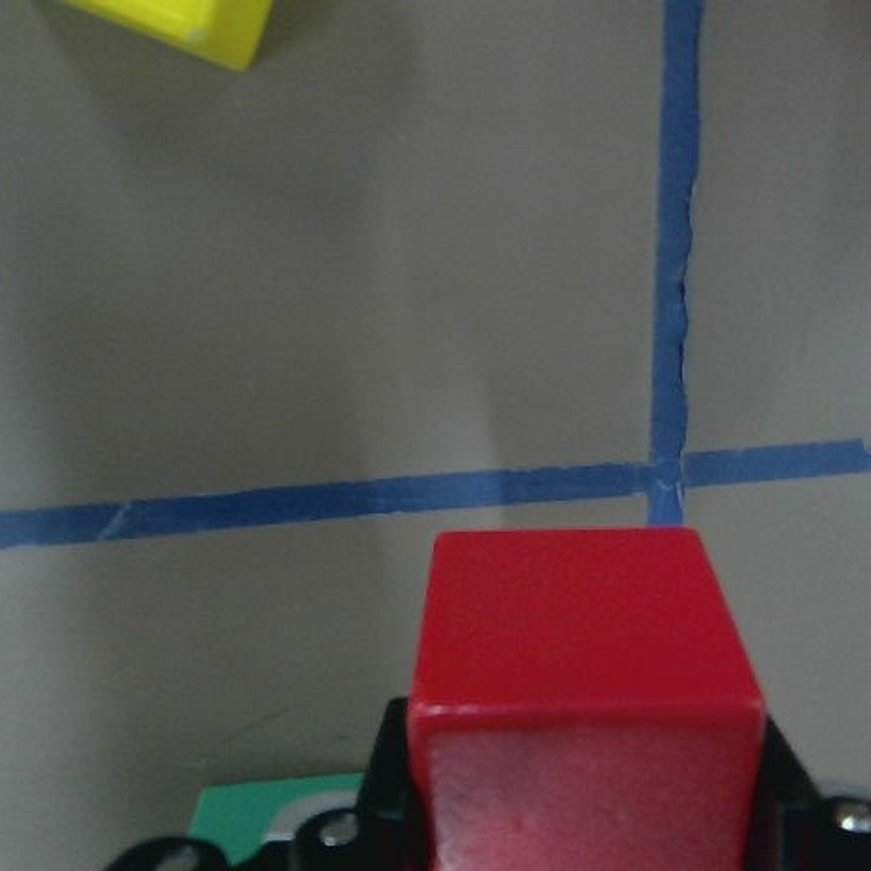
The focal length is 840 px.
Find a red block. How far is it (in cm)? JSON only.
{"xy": [585, 724], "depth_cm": 11.9}
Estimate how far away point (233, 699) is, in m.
0.225
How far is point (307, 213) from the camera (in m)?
0.192
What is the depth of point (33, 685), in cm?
21.7
